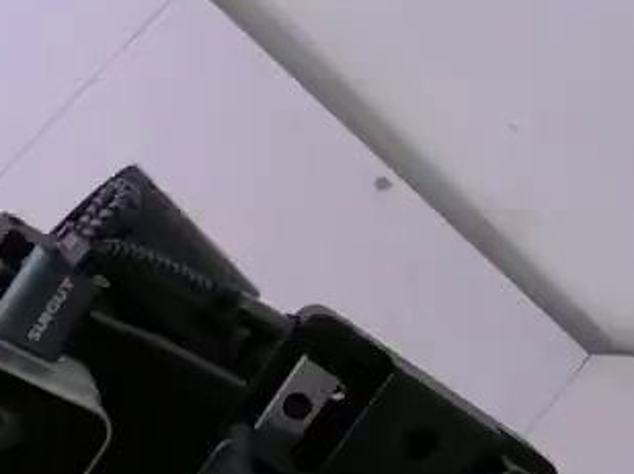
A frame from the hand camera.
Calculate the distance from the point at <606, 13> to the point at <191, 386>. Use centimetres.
48.7 centimetres
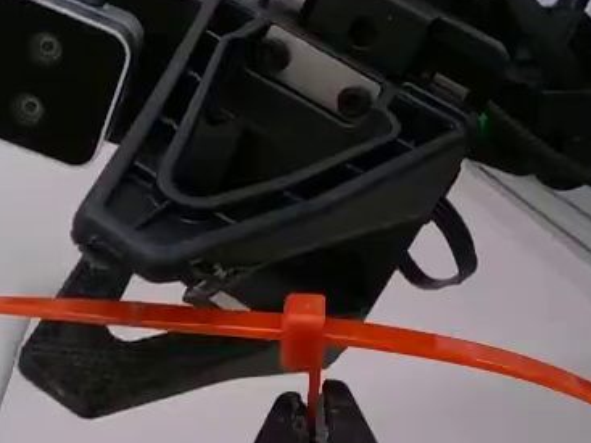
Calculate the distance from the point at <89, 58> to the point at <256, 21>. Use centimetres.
4.9 centimetres
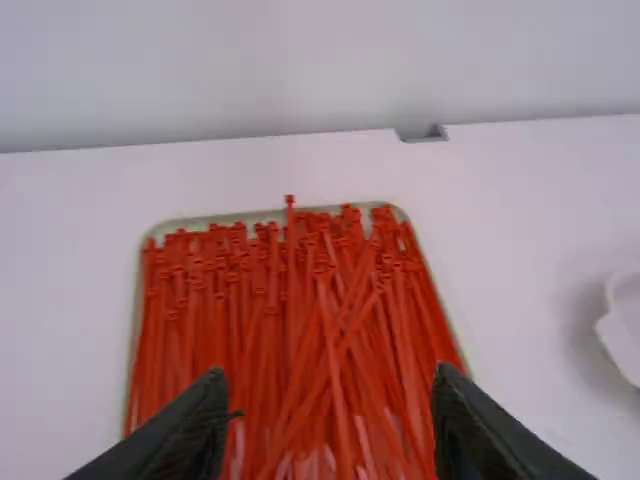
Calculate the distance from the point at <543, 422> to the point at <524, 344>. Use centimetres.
6.4 centimetres
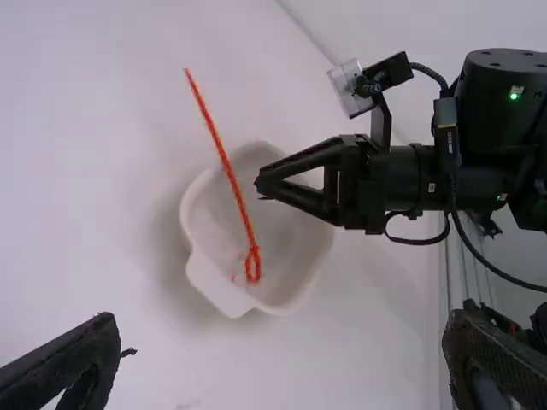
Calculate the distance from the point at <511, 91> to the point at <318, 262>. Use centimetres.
21.4 centimetres
